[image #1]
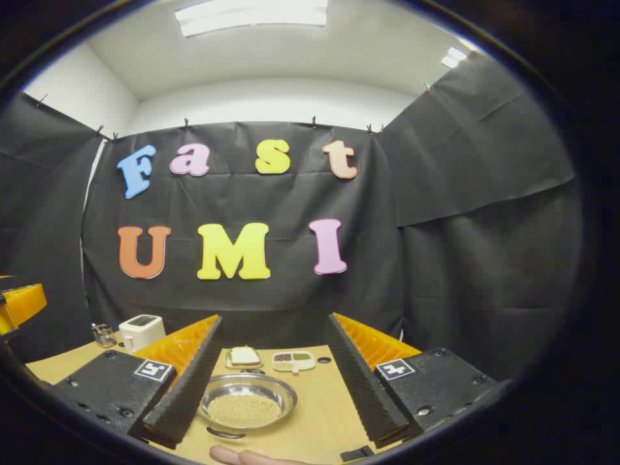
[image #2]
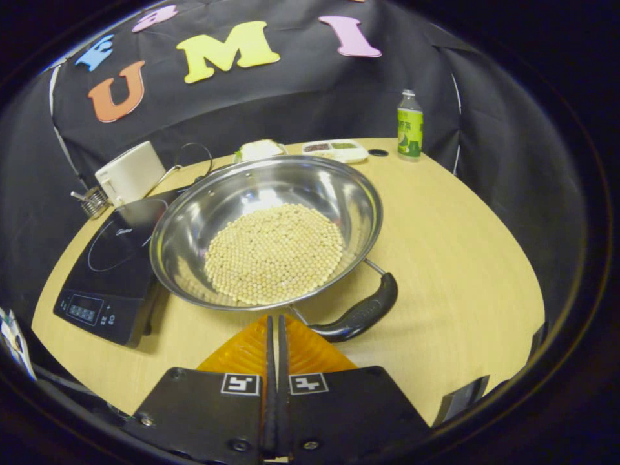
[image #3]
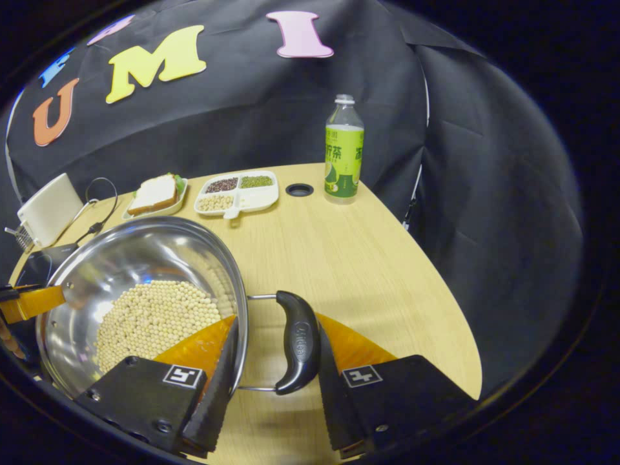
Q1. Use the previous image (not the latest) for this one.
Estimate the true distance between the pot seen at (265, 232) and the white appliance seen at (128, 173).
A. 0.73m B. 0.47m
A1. B. 0.47m

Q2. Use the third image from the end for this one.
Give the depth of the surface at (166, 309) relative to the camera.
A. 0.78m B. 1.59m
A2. A. 0.78m

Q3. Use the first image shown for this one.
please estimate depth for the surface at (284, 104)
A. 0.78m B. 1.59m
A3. B. 1.59m

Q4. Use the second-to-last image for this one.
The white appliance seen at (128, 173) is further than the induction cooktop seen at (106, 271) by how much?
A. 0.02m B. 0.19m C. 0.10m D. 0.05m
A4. B. 0.19m

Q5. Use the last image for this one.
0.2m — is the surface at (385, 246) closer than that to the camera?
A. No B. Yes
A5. A. No

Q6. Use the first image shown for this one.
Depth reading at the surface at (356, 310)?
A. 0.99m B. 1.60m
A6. A. 0.99m

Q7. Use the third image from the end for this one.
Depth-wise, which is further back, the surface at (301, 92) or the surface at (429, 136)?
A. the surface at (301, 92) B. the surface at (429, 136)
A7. A. the surface at (301, 92)

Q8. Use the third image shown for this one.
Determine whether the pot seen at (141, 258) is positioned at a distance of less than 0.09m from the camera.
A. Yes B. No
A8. B. No

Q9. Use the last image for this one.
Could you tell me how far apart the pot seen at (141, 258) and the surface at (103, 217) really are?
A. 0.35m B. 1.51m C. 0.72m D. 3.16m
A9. A. 0.35m

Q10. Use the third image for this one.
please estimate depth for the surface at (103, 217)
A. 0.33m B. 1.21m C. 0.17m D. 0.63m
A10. A. 0.33m

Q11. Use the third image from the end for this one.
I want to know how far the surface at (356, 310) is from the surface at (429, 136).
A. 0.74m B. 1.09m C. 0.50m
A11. B. 1.09m

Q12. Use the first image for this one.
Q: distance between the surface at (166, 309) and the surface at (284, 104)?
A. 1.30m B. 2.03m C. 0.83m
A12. B. 2.03m

